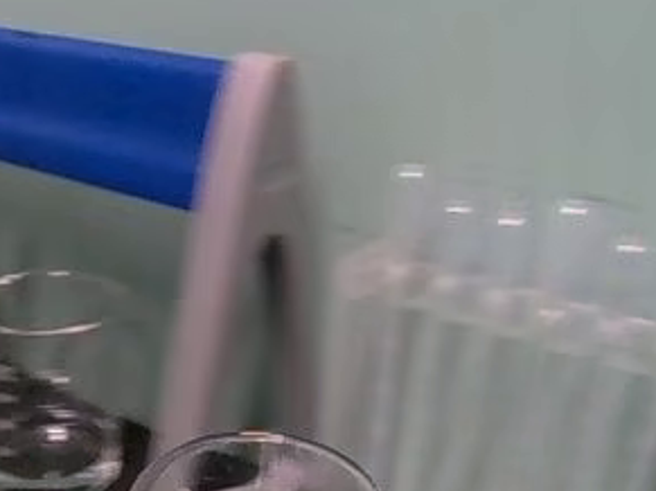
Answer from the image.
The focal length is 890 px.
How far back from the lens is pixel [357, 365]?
~42.1 cm
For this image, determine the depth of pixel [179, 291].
~55.2 cm
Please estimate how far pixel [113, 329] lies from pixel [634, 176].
~27.3 cm
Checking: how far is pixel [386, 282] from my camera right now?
~40.4 cm
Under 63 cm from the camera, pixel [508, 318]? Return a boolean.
True
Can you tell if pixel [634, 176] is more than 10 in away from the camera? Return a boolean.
True
